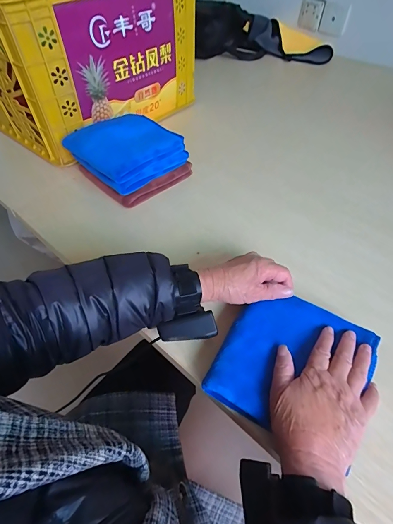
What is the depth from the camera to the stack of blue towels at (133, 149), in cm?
62.0
